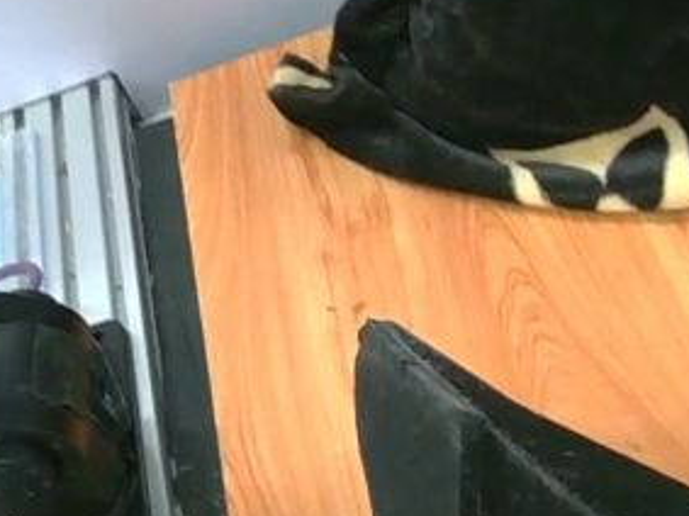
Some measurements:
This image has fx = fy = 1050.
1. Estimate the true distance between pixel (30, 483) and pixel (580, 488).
~37.6 centimeters
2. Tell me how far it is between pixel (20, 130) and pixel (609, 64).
~40.8 centimeters
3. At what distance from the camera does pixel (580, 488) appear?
~9.3 centimeters
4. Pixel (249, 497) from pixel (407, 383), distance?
~41.5 centimeters
